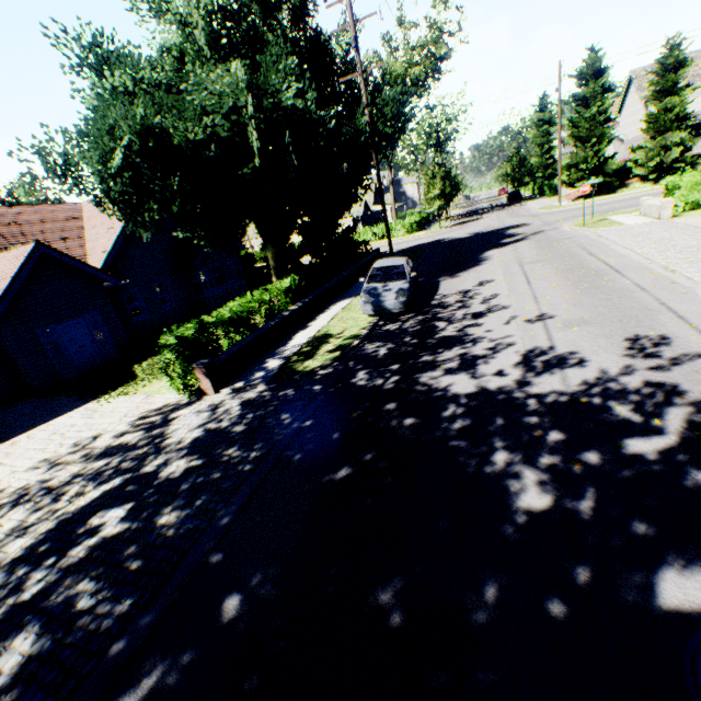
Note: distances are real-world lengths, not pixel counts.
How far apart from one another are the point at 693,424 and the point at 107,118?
16.6 metres

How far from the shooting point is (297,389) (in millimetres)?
8758

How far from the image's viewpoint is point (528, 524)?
13.4 ft

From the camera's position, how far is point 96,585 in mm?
4543

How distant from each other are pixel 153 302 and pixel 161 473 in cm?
1571

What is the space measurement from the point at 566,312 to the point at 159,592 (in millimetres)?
10645

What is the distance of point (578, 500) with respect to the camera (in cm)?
425

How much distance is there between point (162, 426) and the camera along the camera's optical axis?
8.59 metres

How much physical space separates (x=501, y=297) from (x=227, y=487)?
10.4m

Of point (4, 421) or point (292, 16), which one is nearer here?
point (4, 421)

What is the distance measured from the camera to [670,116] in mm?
29609

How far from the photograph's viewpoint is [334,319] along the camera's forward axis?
45.4 ft

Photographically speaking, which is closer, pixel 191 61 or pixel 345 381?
pixel 345 381

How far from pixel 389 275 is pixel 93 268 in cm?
1258

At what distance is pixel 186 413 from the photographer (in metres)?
8.95

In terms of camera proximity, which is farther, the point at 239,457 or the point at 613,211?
the point at 613,211

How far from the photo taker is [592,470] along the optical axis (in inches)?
181

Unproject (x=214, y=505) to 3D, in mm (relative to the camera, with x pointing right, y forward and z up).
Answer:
(-2147, 5520, -2441)

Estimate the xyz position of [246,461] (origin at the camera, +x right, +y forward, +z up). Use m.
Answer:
(-1.89, 6.41, -2.03)

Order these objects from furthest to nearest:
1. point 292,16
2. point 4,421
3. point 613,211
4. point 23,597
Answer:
point 613,211
point 292,16
point 4,421
point 23,597

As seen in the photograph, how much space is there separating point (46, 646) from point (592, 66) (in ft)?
149

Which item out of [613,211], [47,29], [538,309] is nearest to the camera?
[538,309]

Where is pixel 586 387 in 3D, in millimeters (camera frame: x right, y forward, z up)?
(4248, 6309, -660)
